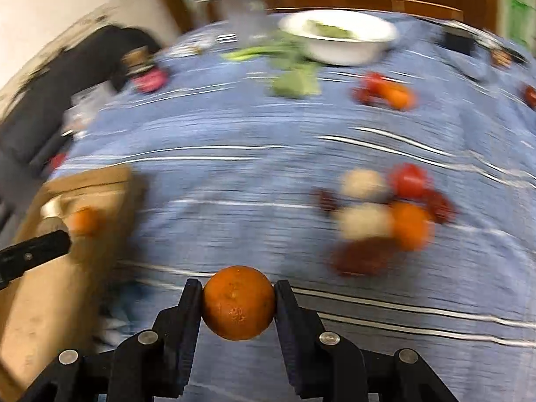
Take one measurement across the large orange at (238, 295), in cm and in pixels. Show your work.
True size ~ 3.2 cm
Edge pixels: (238, 265), (238, 340)
Apparent size = 340 - 265 = 75 px
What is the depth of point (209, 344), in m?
0.182
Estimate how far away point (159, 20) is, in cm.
126.8
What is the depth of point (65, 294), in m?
0.248
